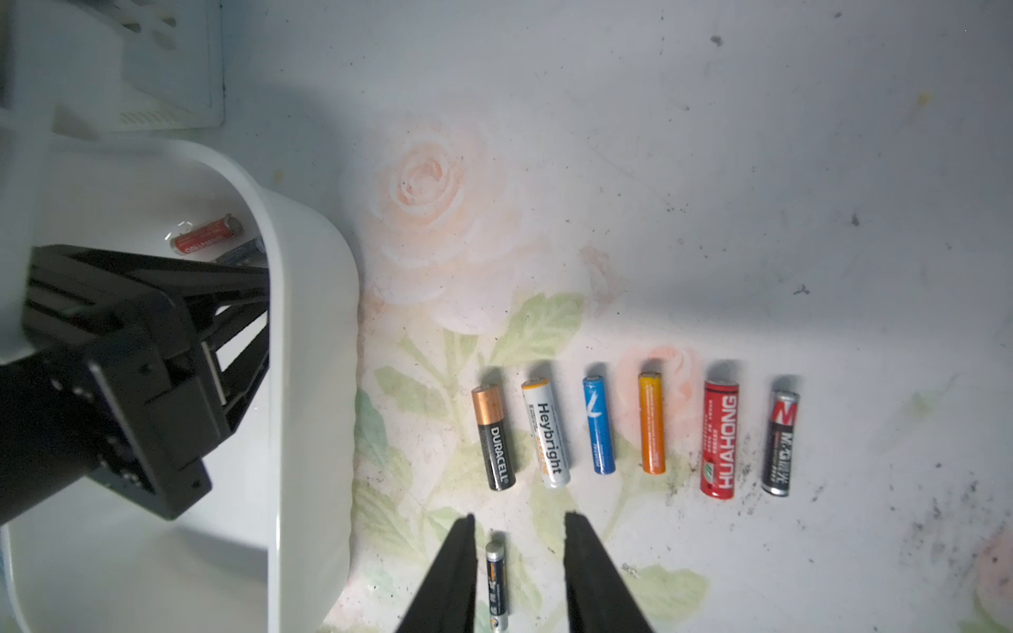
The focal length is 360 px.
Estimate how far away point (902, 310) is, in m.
0.147
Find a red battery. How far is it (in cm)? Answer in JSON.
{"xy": [719, 390], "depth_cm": 15.3}
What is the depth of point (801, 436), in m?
0.159
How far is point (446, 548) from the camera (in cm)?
7.9
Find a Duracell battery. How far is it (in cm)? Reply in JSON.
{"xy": [487, 396], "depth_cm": 17.4}
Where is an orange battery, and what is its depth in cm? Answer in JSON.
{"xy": [652, 416], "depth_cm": 16.2}
